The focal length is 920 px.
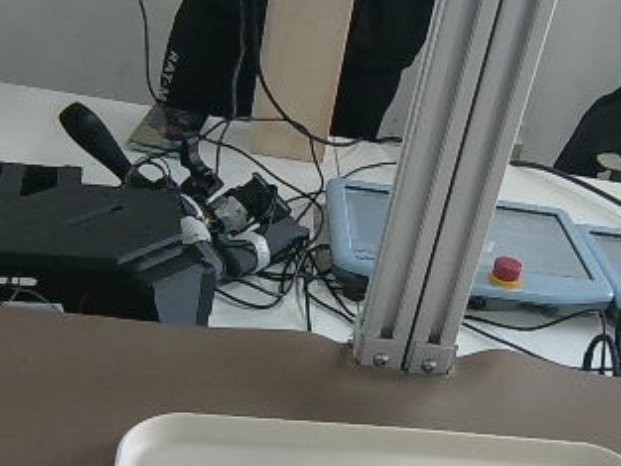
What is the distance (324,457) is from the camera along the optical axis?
520 mm

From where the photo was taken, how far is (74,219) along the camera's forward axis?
0.691 metres

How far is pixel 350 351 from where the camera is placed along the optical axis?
0.620 meters

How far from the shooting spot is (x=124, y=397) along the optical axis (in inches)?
21.33

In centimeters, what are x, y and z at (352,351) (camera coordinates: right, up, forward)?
(2.8, -8.0, 62.0)

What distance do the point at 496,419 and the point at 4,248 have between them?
342 millimetres

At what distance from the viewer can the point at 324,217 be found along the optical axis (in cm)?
106.4

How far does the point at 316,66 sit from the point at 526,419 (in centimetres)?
67.6

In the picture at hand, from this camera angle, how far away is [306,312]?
87.3 cm

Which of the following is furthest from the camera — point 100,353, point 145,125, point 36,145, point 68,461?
point 145,125

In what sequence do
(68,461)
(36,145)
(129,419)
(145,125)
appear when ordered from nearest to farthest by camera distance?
(68,461) → (129,419) → (36,145) → (145,125)

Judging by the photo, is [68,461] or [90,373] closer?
[68,461]

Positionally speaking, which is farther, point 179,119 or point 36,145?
point 179,119

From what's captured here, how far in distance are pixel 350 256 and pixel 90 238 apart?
31.8cm

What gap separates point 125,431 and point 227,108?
1.089 m

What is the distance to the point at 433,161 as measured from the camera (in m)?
0.548

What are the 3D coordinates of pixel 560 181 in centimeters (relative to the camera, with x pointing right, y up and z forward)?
(36.2, 7.6, 131.6)

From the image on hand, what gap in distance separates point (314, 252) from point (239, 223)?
0.088 m

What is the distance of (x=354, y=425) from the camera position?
532 mm

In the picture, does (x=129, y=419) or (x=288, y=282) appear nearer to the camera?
(x=129, y=419)

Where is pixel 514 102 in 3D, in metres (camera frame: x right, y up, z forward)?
(0.118, 0.076, 0.528)

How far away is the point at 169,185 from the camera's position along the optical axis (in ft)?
3.020

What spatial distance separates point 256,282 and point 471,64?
17.46 inches
